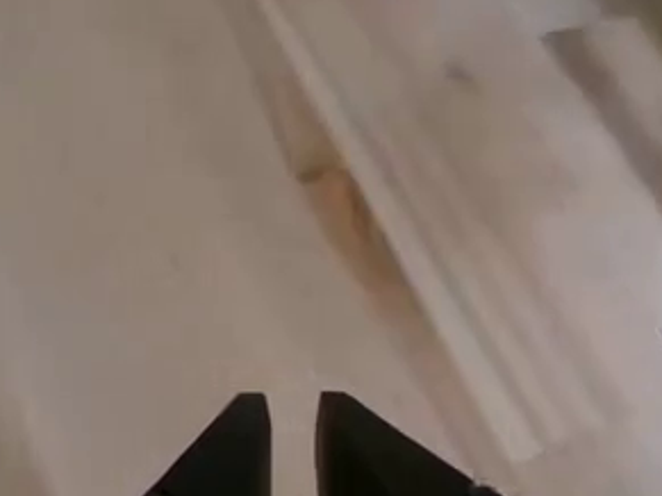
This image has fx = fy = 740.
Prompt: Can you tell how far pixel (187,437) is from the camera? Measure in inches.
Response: 5.6 in.

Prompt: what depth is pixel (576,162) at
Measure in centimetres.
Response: 22.1 cm.

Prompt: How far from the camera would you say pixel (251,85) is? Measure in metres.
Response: 0.194 m.

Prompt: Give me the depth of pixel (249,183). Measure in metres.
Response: 0.178 m.

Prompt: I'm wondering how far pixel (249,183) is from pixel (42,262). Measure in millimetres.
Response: 54 mm.

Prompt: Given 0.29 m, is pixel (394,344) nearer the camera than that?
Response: Yes.

